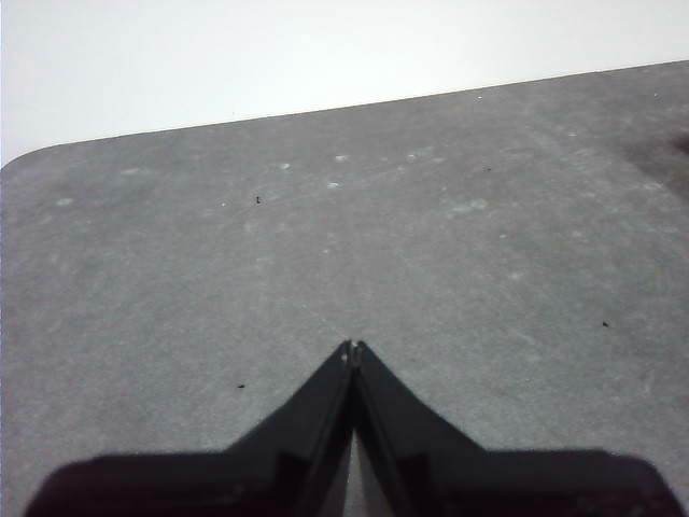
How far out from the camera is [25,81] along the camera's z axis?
0.640 meters

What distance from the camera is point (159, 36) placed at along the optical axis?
63.1 cm

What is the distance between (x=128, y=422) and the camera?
267 mm

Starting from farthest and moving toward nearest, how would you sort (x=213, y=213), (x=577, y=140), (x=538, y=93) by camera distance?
1. (x=538, y=93)
2. (x=577, y=140)
3. (x=213, y=213)

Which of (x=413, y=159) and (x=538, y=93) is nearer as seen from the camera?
(x=413, y=159)

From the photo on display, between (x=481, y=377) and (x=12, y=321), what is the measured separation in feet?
1.082

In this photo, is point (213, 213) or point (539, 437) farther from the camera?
point (213, 213)

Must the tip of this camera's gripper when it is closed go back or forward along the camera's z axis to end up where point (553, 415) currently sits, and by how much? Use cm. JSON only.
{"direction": "forward", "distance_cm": 11.1}

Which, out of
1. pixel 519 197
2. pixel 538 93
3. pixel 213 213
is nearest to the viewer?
pixel 519 197

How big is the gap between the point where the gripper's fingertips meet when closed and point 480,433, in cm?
13.6

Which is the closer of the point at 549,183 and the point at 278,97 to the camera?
the point at 549,183

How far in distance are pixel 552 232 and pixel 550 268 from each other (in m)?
0.051

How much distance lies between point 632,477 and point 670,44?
867 millimetres

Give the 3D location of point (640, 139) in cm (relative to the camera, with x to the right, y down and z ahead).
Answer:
(30.1, -12.6, 51.6)

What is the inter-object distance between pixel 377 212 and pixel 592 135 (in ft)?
0.901

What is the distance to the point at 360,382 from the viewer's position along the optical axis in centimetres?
10.6

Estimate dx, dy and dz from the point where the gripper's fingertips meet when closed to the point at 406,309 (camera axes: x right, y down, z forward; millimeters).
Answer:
(35, 7, 190)

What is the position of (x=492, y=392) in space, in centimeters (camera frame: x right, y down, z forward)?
(7.4, 7.0, 25.9)

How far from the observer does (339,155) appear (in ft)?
1.848

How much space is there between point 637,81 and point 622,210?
38.5cm

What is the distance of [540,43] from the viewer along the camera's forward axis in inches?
27.45

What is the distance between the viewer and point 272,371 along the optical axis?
28.8cm

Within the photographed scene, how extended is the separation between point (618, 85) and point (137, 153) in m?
0.648

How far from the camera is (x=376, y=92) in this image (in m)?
0.704

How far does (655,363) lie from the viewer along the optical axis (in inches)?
10.41

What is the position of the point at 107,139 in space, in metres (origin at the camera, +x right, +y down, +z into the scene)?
(-0.351, -0.171, 0.702)

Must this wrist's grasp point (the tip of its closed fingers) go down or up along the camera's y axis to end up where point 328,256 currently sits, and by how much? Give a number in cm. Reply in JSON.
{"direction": "up", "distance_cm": 2.9}
